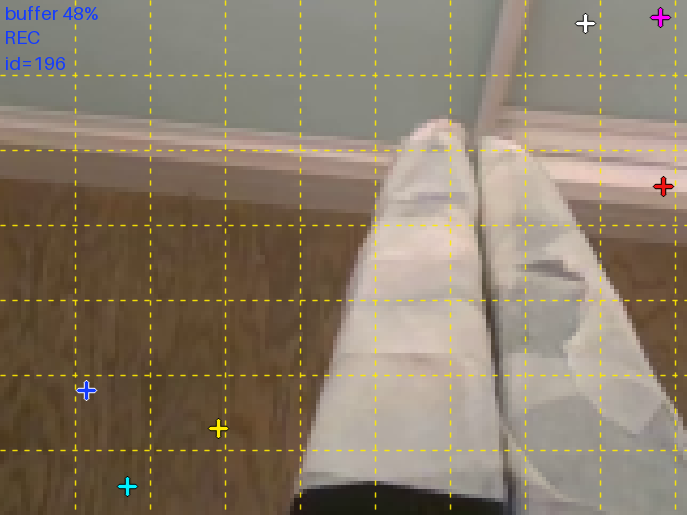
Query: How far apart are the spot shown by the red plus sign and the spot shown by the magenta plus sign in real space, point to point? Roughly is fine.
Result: roughly 18 cm
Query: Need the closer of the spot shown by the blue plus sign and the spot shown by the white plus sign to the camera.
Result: The spot shown by the white plus sign, by the look of it.
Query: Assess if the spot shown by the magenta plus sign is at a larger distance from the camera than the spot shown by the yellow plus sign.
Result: no
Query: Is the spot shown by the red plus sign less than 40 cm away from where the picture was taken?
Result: no
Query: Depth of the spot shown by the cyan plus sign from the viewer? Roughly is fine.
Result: Close to 68 cm.
